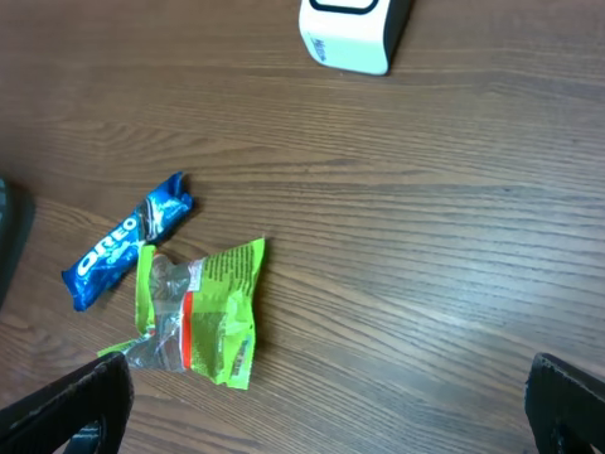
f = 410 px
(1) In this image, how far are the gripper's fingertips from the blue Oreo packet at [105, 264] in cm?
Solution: Around 43.8 centimeters to the blue Oreo packet at [105, 264].
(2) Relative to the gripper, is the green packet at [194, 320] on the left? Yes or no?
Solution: Yes.
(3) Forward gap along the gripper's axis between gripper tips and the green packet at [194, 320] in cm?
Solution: 23.4 centimeters forward.
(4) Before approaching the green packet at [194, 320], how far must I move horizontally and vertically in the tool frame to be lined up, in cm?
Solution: The sideways and vertical offset from the gripper's axis to the green packet at [194, 320] is 12.3 centimeters left and 16.6 centimeters down.
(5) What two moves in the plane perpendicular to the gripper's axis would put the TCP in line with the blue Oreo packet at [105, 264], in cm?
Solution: To line the gripper up with the blue Oreo packet at [105, 264] in its own frame, it should move 25.0 centimeters left and 15.8 centimeters down.
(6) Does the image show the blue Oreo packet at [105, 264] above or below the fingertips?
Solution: In the image, the blue Oreo packet at [105, 264] is above the fingertips.
